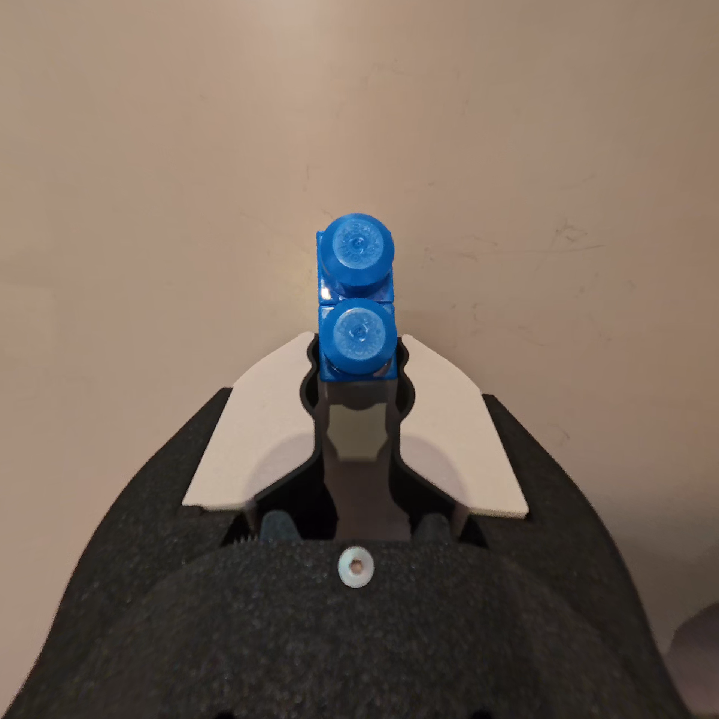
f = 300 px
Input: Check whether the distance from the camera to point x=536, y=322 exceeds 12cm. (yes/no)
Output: Yes
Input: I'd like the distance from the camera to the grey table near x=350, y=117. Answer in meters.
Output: About 0.169m
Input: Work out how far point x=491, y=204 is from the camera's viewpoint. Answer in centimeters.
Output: About 17.1cm
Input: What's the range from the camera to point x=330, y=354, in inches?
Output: About 4.0in
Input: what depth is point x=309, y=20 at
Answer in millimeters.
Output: About 172mm
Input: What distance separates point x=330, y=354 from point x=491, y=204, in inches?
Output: About 5.5in
